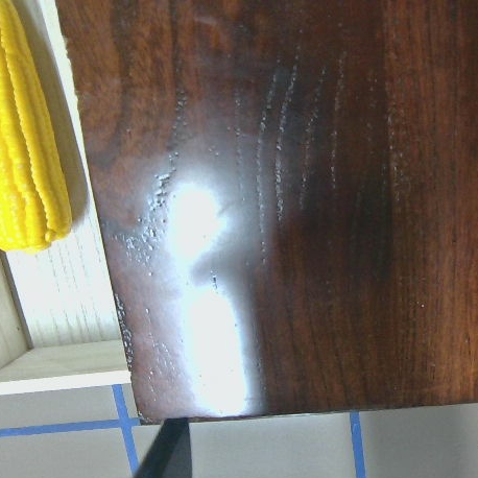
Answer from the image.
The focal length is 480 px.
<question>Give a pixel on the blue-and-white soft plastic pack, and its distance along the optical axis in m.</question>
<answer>I'd need a view that shows the blue-and-white soft plastic pack, and this one doesn't.</answer>
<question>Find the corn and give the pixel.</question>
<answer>column 12, row 136</answer>
